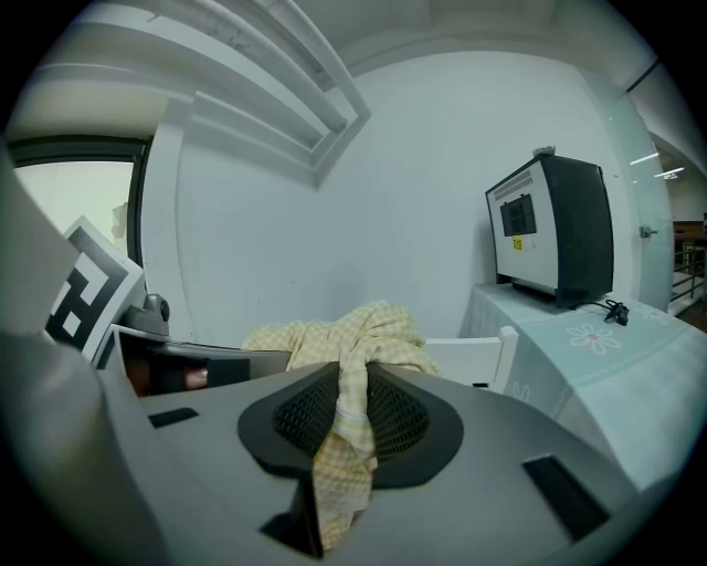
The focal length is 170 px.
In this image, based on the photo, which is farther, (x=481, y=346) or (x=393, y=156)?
(x=393, y=156)

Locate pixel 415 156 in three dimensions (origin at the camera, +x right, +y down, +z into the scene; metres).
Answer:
(0.378, -0.759, 0.840)

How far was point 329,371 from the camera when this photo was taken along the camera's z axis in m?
0.09

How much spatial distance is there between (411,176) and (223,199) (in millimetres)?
996

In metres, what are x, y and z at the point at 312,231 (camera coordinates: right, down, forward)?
(-0.277, -0.333, 1.072)

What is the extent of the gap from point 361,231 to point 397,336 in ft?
3.36

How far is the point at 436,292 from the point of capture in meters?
0.93

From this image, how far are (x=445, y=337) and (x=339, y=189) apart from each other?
1.22 meters

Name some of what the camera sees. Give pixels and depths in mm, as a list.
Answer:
- cloth [333, 333]: 121 mm

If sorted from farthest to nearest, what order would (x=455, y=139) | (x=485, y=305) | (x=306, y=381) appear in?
(x=455, y=139), (x=485, y=305), (x=306, y=381)

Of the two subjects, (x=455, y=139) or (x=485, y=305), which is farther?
(x=455, y=139)

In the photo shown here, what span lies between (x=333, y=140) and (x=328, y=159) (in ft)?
0.53

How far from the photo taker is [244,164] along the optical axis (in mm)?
647

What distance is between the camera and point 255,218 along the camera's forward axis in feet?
2.33

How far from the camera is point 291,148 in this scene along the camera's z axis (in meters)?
0.94

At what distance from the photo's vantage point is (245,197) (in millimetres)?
661

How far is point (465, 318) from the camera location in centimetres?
87.7

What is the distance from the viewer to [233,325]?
56.8cm
